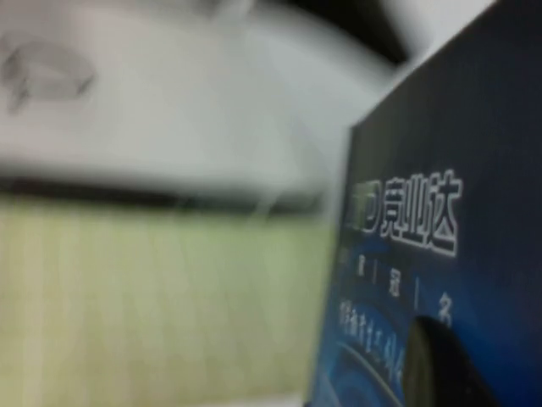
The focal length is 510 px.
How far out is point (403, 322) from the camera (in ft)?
0.440

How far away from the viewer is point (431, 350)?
0.309 ft

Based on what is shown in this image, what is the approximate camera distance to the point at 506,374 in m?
0.093

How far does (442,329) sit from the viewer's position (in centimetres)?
10.4

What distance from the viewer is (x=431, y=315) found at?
121 millimetres

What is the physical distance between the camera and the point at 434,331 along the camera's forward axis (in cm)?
10.2

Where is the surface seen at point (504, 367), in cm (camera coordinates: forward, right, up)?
(9.4, 4.4, -2.9)

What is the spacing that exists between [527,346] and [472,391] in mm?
15

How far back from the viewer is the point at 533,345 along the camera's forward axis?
3.40 inches

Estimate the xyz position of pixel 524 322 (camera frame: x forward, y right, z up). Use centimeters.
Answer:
(8.9, 4.5, -2.0)

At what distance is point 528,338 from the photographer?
0.288ft

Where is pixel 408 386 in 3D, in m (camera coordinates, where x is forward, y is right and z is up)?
(0.110, 0.031, -0.038)

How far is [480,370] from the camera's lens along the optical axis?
9.9cm
